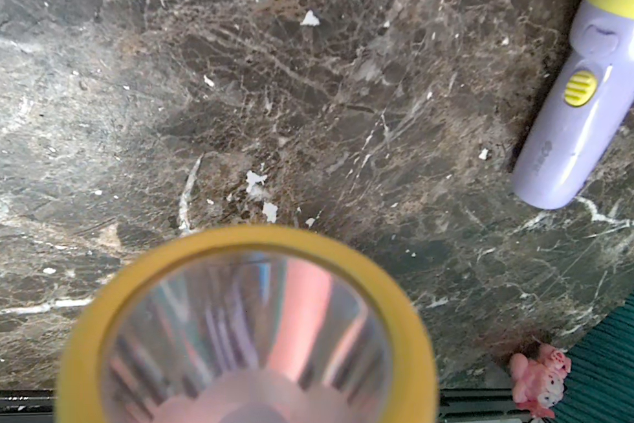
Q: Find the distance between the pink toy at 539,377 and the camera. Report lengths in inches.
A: Its depth is about 17.1 inches.
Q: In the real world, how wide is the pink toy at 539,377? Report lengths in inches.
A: Approximately 2.2 inches.
